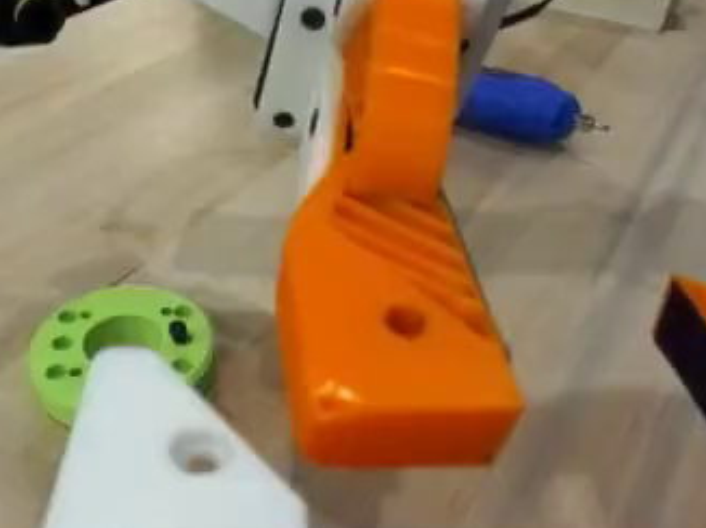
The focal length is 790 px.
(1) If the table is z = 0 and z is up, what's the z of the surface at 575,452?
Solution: approximately 0.000 m
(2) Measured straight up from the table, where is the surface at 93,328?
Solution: approximately 0.019 m
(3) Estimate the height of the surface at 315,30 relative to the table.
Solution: approximately 0.183 m
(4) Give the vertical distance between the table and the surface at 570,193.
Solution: approximately 0.000 m
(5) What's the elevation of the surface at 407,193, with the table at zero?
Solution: approximately 0.190 m
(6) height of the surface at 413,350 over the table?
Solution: approximately 0.188 m
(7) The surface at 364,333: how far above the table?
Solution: approximately 0.188 m
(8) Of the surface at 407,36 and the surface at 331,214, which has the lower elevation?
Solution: the surface at 331,214
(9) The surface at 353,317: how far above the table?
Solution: approximately 0.188 m
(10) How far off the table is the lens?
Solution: approximately 0.289 m
